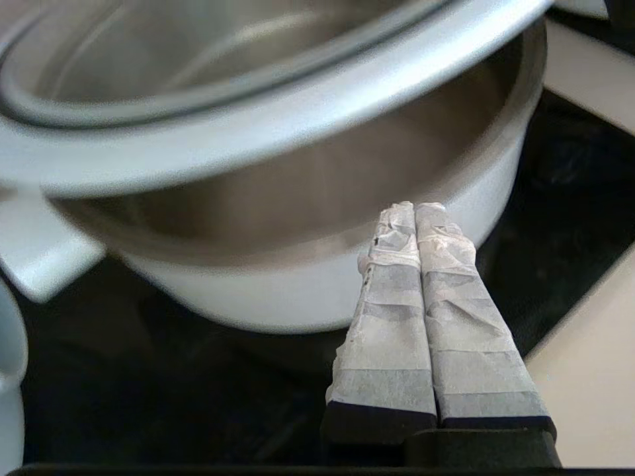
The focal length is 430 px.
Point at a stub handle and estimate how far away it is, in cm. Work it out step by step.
Location: (33, 244)
Edge pixels: (7, 198), (71, 282)
Size in pixels = sqrt((71 - 7)^2 + (282 - 198)^2) = 106 px
Actual size ≈ 6.3 cm
Depth = focal length * actual size / size in pixels = 430 * 6.3 / 106 = 25.6 cm
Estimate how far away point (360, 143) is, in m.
0.357
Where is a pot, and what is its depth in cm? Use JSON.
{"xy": [284, 291], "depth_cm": 22.6}
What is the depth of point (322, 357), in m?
0.278
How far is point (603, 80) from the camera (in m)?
0.385
